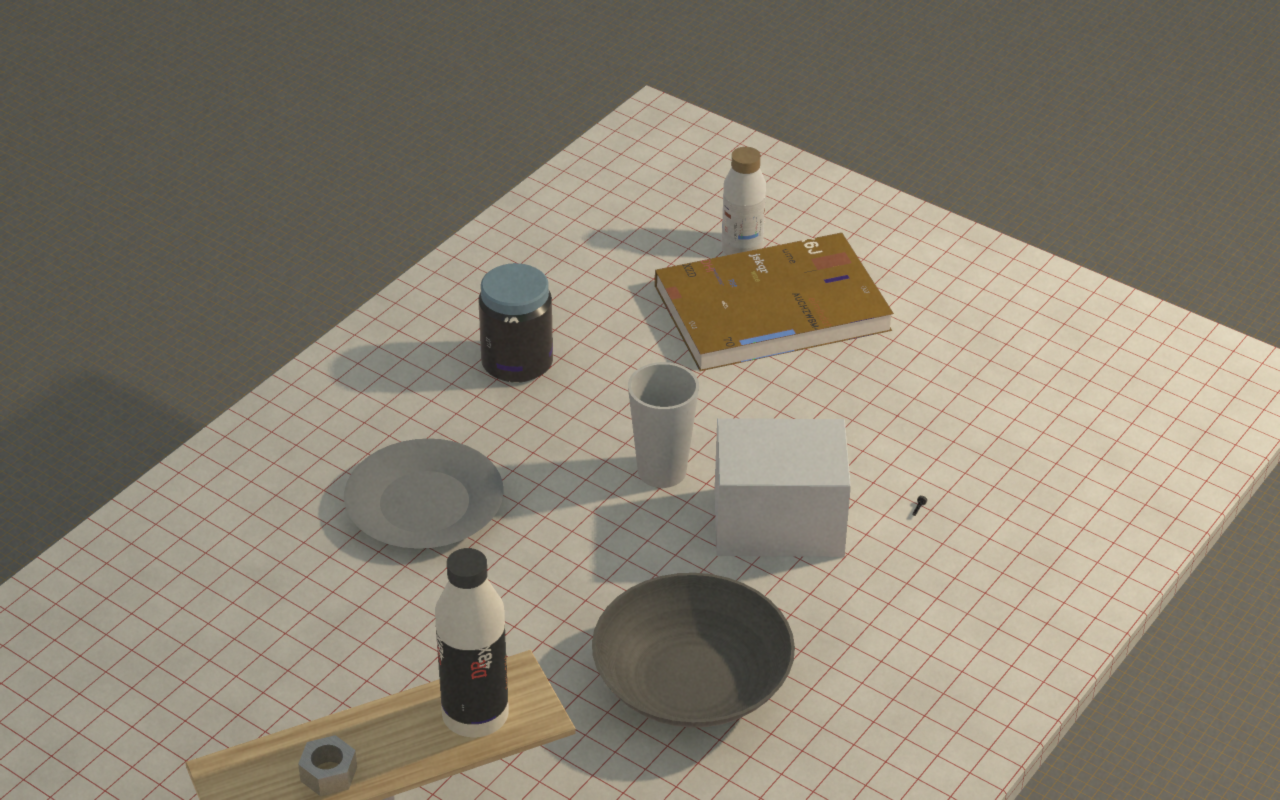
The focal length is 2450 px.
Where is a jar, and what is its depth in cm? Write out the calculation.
Pixel: (515, 323)
Edge pixels: (513, 263), (517, 382)
Apparent size = √((517 − 513)² + (382 − 263)²) = 119 px
Actual size ≈ 11.7 cm
Distance = focal length × actual size ÷ apparent size = 2450 × 11.7 ÷ 119 = 240.9 cm
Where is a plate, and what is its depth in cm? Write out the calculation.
Pixel: (423, 493)
Edge pixels: (344, 493), (503, 493)
Apparent size = 503 − 344 = 159 px
Actual size ≈ 14.8 cm
Distance = focal length × actual size ÷ apparent size = 2450 × 14.8 ÷ 159 = 228.1 cm
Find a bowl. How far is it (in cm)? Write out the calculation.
Pixel: (693, 649)
Edge pixels: (592, 650), (794, 650)
Apparent size = 794 − 592 = 202 px
Actual size ≈ 17.4 cm
Distance = focal length × actual size ÷ apparent size = 2450 × 17.4 ÷ 202 = 211.0 cm
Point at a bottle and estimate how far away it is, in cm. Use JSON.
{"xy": [743, 203], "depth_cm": 252.9}
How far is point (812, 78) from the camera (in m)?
3.996
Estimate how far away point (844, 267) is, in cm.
253.2
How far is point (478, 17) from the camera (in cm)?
412.6
